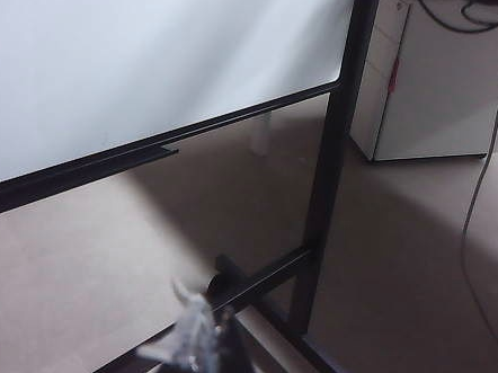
Query: would 16 cm of forward travel leave the gripper short of the whiteboard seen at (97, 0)
Yes or no?
Result: yes
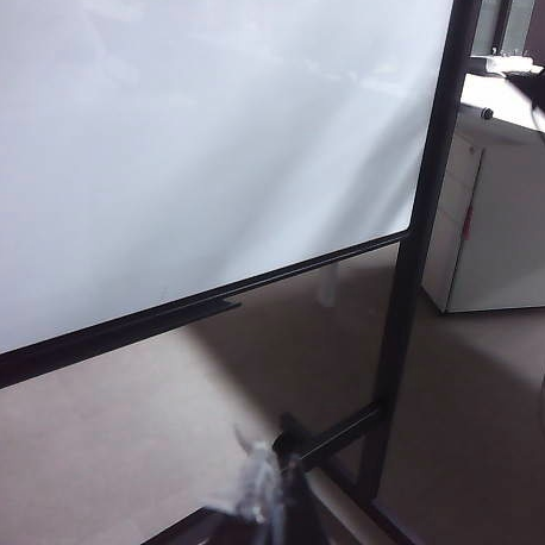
Query: would 20 cm of forward travel leave the gripper short of the whiteboard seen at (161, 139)
Yes or no?
Result: yes
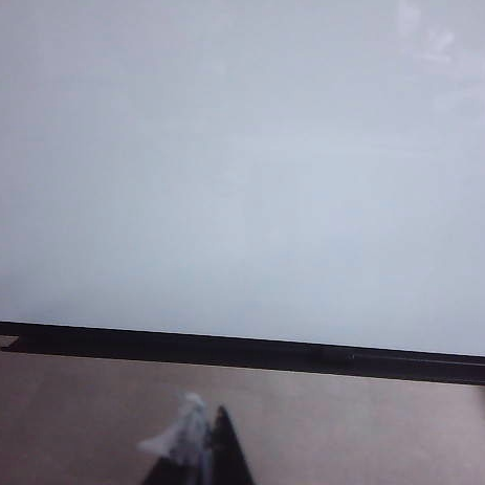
Query: would 20 cm of forward travel leave the gripper short of the whiteboard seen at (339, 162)
Yes or no?
Result: yes
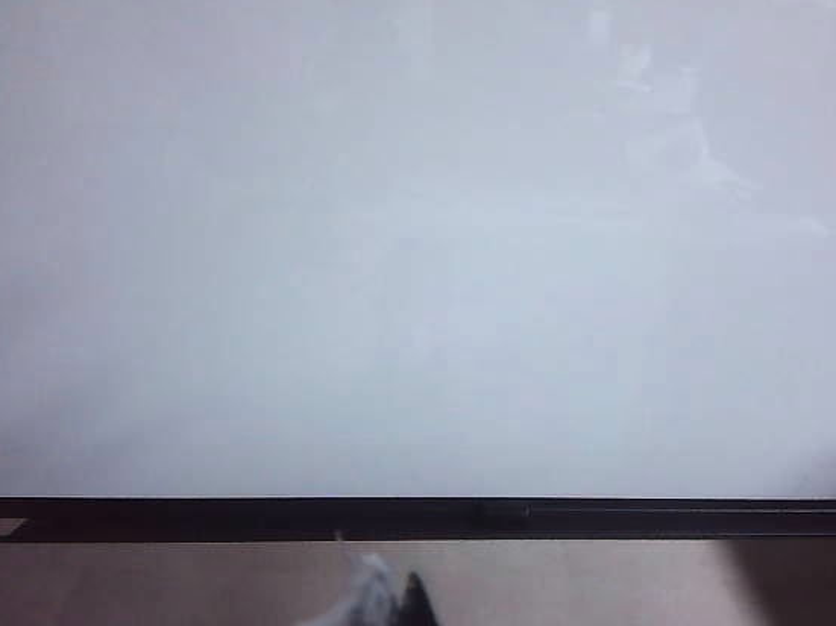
Query: would 70 cm of forward travel leave the gripper short of the whiteboard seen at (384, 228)
Yes or no?
Result: no
